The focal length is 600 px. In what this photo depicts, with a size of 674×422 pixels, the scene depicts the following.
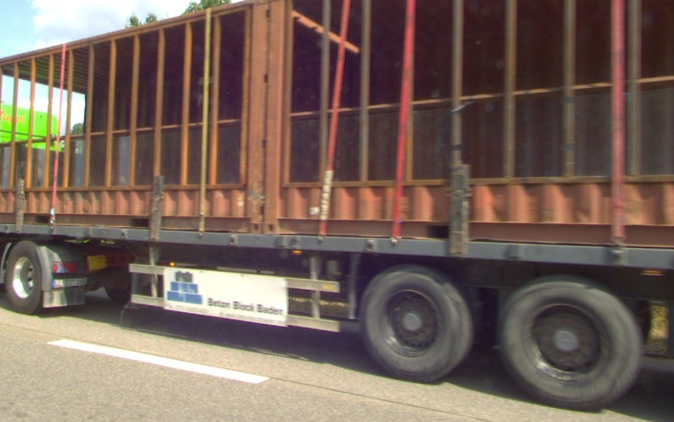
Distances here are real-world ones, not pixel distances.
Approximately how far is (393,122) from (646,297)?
3.94 meters

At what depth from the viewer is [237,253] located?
23.9ft

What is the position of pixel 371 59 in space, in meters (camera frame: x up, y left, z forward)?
(2.06, -0.46, 8.56)

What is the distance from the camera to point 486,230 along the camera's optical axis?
17.4ft

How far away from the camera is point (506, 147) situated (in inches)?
302

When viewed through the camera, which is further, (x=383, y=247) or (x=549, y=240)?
(x=383, y=247)

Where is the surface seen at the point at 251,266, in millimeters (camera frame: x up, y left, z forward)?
(-644, 1046, 7211)

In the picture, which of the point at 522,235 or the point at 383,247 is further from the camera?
the point at 383,247

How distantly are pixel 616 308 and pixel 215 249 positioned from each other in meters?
4.45

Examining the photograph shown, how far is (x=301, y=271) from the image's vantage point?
270 inches

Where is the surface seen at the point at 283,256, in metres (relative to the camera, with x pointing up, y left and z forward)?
(-0.51, 0.64, 7.01)

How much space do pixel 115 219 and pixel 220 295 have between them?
2.00 m

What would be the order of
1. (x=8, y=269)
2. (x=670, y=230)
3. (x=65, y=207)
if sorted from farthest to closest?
(x=8, y=269) → (x=65, y=207) → (x=670, y=230)

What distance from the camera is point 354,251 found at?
19.5 ft

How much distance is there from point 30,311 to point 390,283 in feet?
18.1

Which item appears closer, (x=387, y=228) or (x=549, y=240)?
(x=549, y=240)

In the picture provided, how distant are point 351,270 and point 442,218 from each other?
120cm

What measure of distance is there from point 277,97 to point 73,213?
3.63m

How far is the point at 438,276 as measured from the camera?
5.54 m

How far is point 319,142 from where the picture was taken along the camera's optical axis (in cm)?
898

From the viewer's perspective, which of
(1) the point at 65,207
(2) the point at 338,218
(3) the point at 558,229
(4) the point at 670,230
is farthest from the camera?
(1) the point at 65,207

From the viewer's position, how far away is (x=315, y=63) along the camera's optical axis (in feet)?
29.4

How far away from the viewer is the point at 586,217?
16.5 ft
